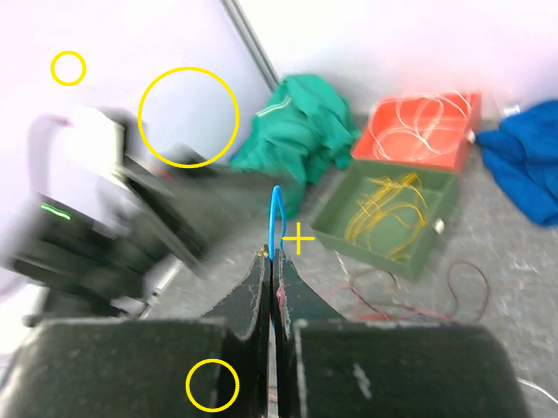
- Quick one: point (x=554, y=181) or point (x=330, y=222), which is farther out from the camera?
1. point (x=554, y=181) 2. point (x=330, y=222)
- 2
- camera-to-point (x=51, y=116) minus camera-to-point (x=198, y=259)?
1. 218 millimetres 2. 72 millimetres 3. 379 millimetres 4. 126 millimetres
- 3
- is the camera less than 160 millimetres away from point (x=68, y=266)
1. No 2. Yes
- 1
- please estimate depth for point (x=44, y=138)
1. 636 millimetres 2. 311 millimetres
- 1
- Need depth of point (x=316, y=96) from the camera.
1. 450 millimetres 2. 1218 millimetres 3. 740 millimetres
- 3
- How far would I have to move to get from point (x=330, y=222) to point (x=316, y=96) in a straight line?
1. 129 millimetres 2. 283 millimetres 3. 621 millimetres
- 2
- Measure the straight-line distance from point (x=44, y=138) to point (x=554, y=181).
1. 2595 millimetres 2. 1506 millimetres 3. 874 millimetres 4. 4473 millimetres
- 3
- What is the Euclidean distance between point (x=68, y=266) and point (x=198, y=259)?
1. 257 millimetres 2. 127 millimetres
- 2
